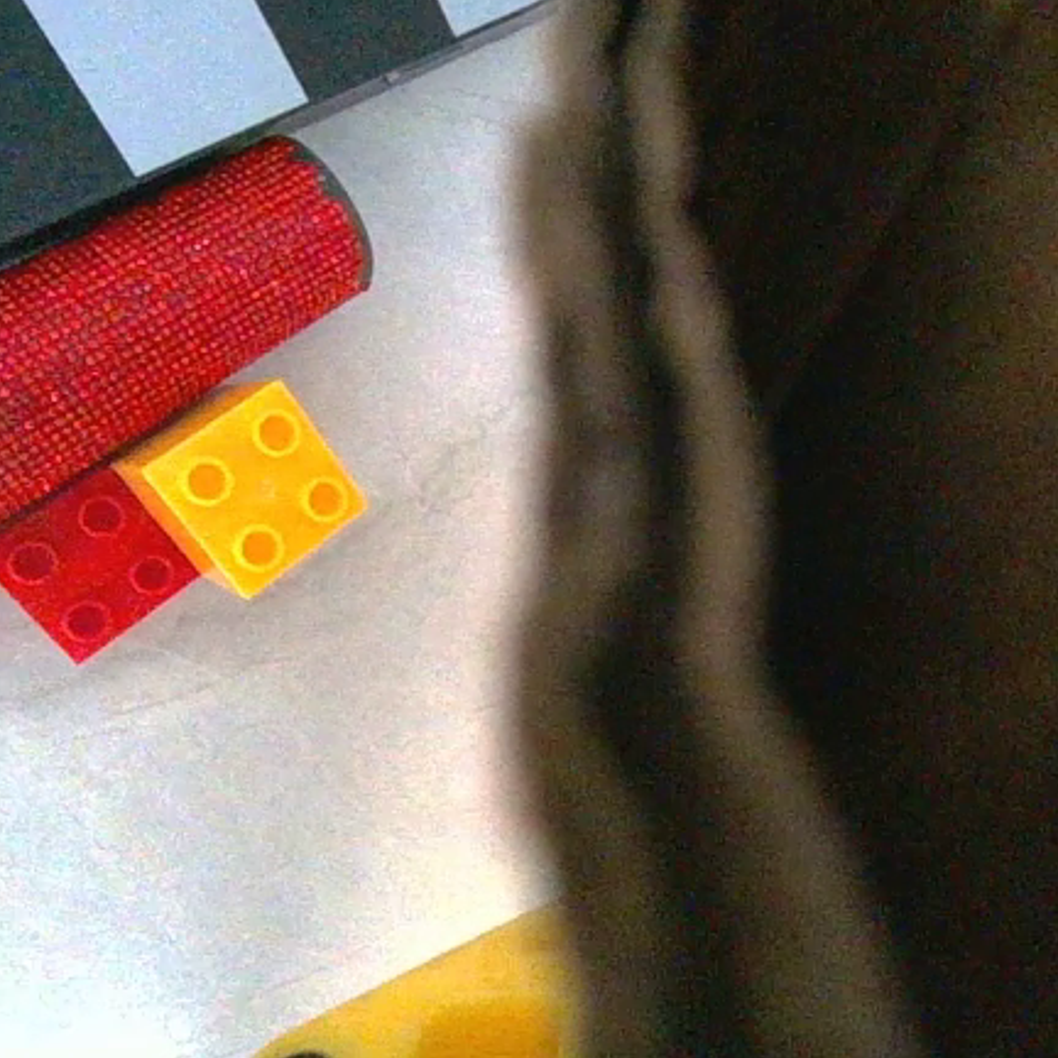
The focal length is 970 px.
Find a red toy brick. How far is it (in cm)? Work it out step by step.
Position in the image: (82, 566)
Edges: (45, 507), (132, 625)
Size in pixels = sqrt((132 - 45)^2 + (625 - 507)^2) = 147 px
Actual size: about 3.1 cm
Distance from the camera = focal length * actual size / size in pixels = 970 * 3.1 / 147 = 20.5 cm
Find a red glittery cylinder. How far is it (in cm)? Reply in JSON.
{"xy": [118, 322], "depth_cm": 18.6}
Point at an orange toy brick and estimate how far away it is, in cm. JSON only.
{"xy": [251, 486], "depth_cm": 18.6}
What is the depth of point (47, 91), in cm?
17.3
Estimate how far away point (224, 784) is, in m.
0.25
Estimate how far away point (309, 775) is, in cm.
26.2
